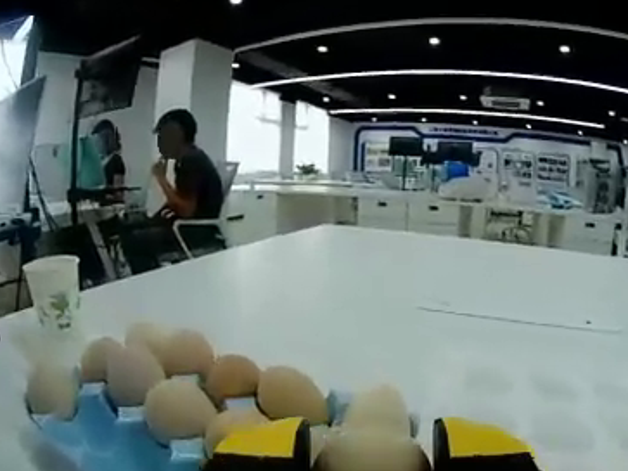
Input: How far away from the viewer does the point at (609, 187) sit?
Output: 241.0 centimetres.
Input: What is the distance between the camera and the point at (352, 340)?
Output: 36.5 centimetres.
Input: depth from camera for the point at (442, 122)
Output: 585.2 centimetres.
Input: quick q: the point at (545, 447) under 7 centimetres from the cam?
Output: No.
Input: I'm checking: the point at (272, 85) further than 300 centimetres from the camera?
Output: Yes.
